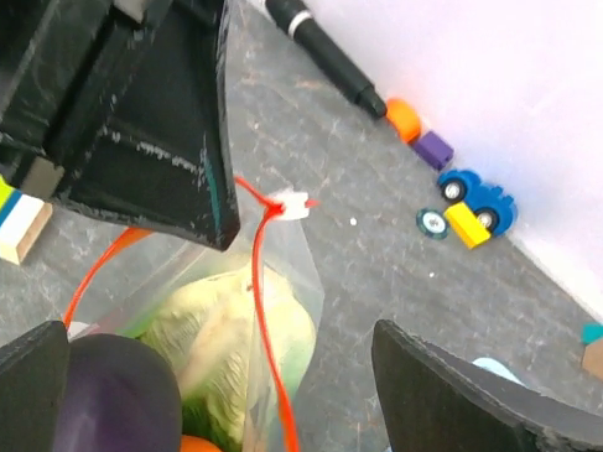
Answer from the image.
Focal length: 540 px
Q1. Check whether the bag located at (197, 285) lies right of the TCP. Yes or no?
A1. No.

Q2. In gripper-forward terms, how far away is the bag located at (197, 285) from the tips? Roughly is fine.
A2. Roughly 9 cm.

